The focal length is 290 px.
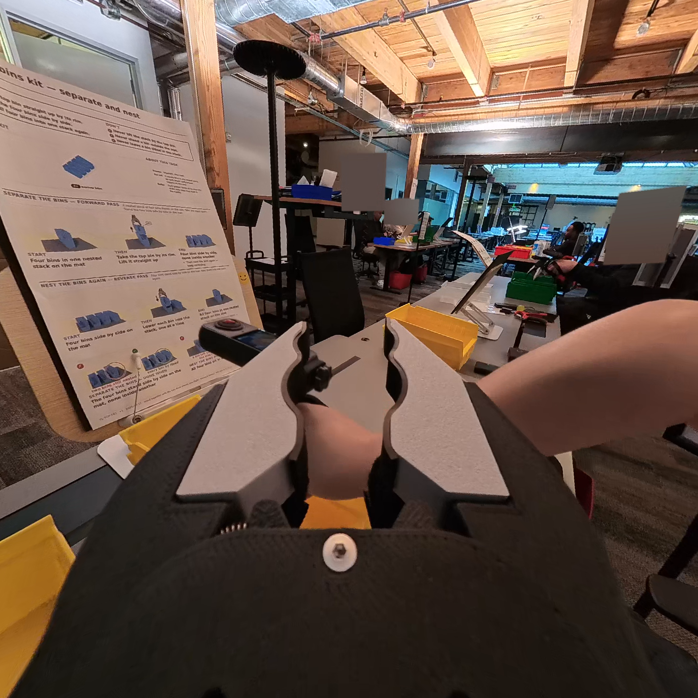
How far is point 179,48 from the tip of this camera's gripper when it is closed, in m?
4.895

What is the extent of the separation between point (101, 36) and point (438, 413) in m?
4.619

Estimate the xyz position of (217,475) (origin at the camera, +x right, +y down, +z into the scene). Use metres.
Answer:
(-0.030, 0.029, 0.067)

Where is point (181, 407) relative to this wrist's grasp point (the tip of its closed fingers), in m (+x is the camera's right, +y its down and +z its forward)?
(-0.228, 0.095, 0.248)

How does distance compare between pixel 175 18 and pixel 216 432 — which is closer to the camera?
pixel 216 432

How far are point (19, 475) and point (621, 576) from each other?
8.073 ft

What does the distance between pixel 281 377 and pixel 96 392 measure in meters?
0.421

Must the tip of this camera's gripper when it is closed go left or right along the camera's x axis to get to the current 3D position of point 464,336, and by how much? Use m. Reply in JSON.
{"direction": "right", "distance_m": 0.434}

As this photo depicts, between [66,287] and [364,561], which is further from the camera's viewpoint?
[66,287]

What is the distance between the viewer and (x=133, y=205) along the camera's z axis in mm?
430

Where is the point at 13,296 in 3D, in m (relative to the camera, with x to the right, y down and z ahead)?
(-0.379, -0.059, 0.331)

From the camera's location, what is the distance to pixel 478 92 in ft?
15.604

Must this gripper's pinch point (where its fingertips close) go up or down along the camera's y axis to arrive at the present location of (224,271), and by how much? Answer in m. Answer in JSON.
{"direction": "up", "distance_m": 0.130}

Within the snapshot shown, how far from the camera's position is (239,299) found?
56.3 cm

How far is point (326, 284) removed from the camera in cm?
128.6

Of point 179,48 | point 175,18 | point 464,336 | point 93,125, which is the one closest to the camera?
point 93,125

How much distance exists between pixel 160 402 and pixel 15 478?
1480 mm

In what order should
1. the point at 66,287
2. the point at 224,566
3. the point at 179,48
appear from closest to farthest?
1. the point at 224,566
2. the point at 66,287
3. the point at 179,48

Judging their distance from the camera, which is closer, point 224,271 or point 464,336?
point 224,271

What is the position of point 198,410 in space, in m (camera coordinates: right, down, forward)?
(-0.043, 0.018, 0.084)

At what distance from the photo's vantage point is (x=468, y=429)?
0.077 metres

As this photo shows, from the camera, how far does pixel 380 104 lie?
4.955 m

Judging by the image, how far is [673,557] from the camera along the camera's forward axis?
2.315ft

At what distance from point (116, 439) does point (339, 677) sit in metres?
0.677

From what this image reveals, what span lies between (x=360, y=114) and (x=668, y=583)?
605.3cm

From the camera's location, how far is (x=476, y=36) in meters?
3.877

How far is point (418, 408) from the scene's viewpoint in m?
0.084
